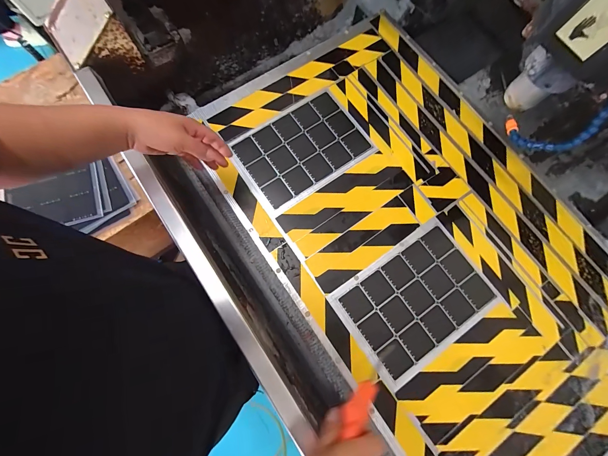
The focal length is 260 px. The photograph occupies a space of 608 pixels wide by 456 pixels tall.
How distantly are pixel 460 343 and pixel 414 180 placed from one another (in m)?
0.333

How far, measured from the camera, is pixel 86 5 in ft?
1.446

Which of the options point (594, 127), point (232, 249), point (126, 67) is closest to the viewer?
point (594, 127)

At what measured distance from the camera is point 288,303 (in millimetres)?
515

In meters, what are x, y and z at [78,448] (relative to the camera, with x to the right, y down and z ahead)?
(-0.290, 0.284, 0.338)

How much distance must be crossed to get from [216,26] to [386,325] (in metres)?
0.800

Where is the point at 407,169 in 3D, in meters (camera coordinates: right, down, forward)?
(0.226, -0.128, 0.573)

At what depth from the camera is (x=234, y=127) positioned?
58.1 centimetres

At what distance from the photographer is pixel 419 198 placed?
55.6 centimetres

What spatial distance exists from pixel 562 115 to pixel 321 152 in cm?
65.3

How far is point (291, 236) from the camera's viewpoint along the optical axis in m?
0.529

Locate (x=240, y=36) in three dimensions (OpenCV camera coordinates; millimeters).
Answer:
(-172, -521, 714)

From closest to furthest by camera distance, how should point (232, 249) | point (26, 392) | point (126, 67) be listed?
point (26, 392)
point (126, 67)
point (232, 249)

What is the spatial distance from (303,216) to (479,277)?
0.371m

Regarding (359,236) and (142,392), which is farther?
(359,236)

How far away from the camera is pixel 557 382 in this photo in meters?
0.476

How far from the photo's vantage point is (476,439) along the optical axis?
0.454 m

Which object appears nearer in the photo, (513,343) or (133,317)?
(133,317)

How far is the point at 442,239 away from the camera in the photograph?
53.9cm

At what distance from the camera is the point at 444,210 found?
0.551 m

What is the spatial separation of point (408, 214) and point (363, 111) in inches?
10.16

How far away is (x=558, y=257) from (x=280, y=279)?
56.9 centimetres
